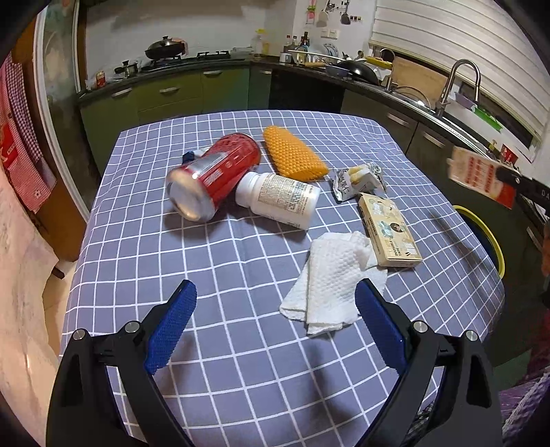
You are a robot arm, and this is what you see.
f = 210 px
What's the depth to the small cardboard box located at x=388, y=230, in inches?
Answer: That's 8.6 inches.
The crumpled white paper towel located at x=333, y=279 closer than 20 inches to the lens?
Answer: Yep.
camera to the white pill bottle located at x=282, y=199 distance pls
(in inches)
Answer: The camera is 8.0 inches from the white pill bottle located at x=282, y=199.
camera to the red soda can located at x=215, y=175 longer than camera to the sink located at x=410, y=99?
Answer: Nope.
What depth does the camera see the crumpled wrapper located at x=358, y=181 at, in inches?
Answer: About 10.2 inches from the camera.
Roughly how much farther back than the checked tablecloth located at x=172, y=268 is the orange sponge located at x=294, y=155, in inches?
Answer: Just about 4.4 inches.
Please compute the straight-line distance between the white pill bottle located at x=282, y=199 and the point at x=383, y=242. (in inches)
Answer: About 4.6 inches, straight-line.
How much farther off is the point at x=133, y=155 than the point at x=383, y=242, in inches?
Answer: 4.3 inches more distance.
